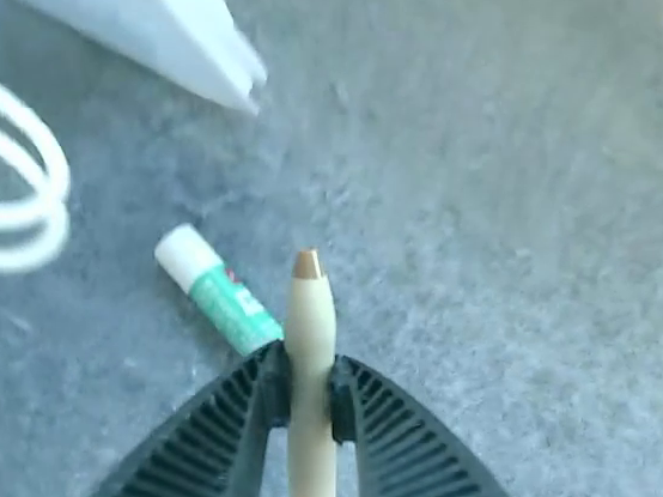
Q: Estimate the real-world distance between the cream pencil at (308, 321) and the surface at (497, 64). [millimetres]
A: 246
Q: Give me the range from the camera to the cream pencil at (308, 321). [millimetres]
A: 120
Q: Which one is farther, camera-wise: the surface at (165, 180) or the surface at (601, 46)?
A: surface at (601, 46)
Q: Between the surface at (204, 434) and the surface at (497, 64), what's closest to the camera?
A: surface at (204, 434)
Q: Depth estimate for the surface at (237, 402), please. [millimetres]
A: 109
